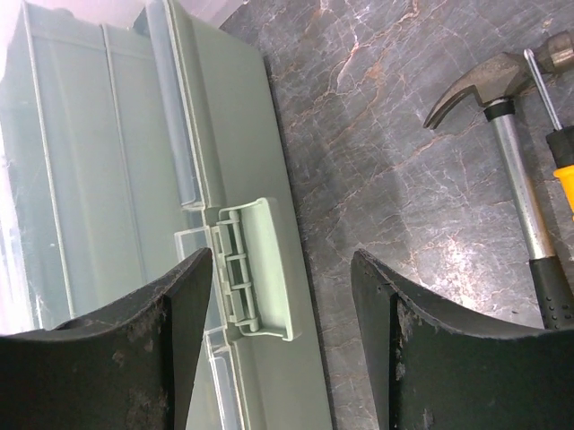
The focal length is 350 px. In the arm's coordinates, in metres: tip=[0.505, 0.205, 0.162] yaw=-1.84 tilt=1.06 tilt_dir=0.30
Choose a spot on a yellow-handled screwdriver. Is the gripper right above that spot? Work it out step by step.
Yellow-handled screwdriver: at (560, 139)
Where the gripper would land: (418, 231)
Gap right in the image: about 0.082 m
Gap up in the image: about 0.055 m
Image right, in the arm's axes = (cos(yaw), sin(yaw)) = (cos(-1.84), sin(-1.84)) = (-0.266, -0.964)
Image up, in the arm's axes = (-sin(yaw), cos(yaw)) = (0.964, -0.266)
Move = gap right * image right + gap up * image up = 0.082 * (-0.266, -0.964) + 0.055 * (0.964, -0.266) = (0.031, -0.094) m
Target = tip + move = (0.505, 0.205) + (0.031, -0.094) = (0.536, 0.111) m
Distance to move = sqrt(0.031^2 + (-0.094)^2) = 0.099 m
Lined up (within 0.02 m)? 0.099 >= 0.02, so no
